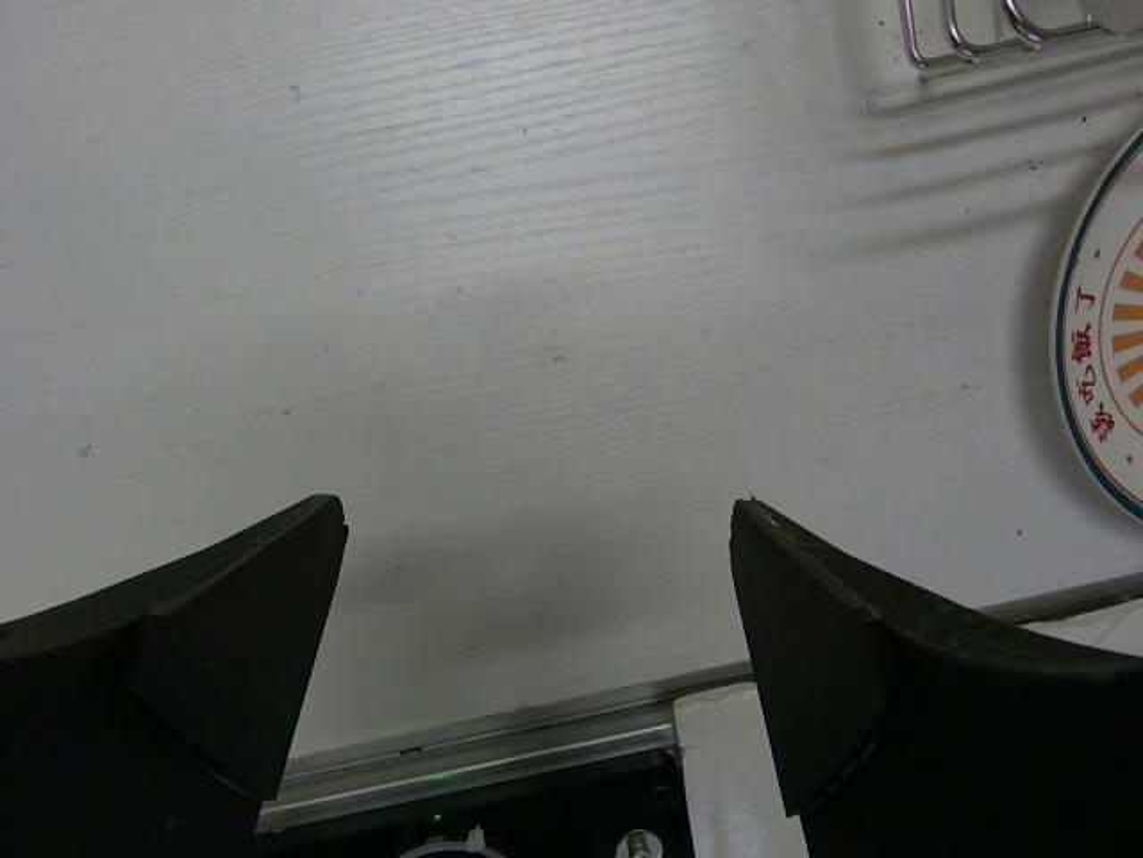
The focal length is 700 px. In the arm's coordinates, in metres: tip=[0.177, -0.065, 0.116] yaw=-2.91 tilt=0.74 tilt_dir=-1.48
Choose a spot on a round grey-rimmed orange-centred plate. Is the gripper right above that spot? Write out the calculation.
Round grey-rimmed orange-centred plate: pixel (1097, 304)
Where the gripper would land: (510, 436)
Error right in the picture ≈ 0.217 m
Error up in the picture ≈ 0.046 m
Picture right, in the arm's axes = (cos(yaw), sin(yaw)) = (cos(-2.91), sin(-2.91)) = (-0.973, -0.230)
Picture up, in the arm's axes = (-sin(yaw), cos(yaw)) = (0.230, -0.973)
Move = error right × picture right + error up × picture up = 0.217 × (-0.973, -0.230) + 0.046 × (0.230, -0.973) = (-0.201, -0.095) m
Target = tip + move = (0.177, -0.065) + (-0.201, -0.095) = (-0.024, -0.160) m
Length of the move = √((-0.201)² + (-0.095)²) = 0.222 m
Lined up (within 0.02 m)? 0.222 ≥ 0.02, so no
